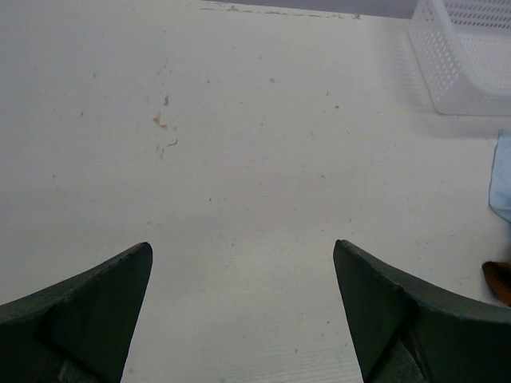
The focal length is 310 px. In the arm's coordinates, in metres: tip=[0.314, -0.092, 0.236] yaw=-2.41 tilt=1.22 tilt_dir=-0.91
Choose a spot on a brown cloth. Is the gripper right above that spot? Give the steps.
Brown cloth: at (497, 271)
Spot straight below the gripper: (216, 287)
Gap right in the picture ≈ 0.385 m
Gap up in the picture ≈ 0.023 m
Picture right, in the arm's axes = (cos(yaw), sin(yaw)) = (cos(-2.41), sin(-2.41)) = (-0.744, -0.668)
Picture up, in the arm's axes = (-sin(yaw), cos(yaw)) = (0.668, -0.744)
Move = gap right × picture right + gap up × picture up = 0.385 × (-0.744, -0.668) + 0.023 × (0.668, -0.744) = (-0.271, -0.274) m
New position = tip + move = (0.314, -0.092) + (-0.271, -0.274) = (0.043, -0.366) m
Length of the move = √((-0.271)² + (-0.274)²) = 0.385 m
Lined up (within 0.02 m)? 0.385 ≥ 0.02, so no
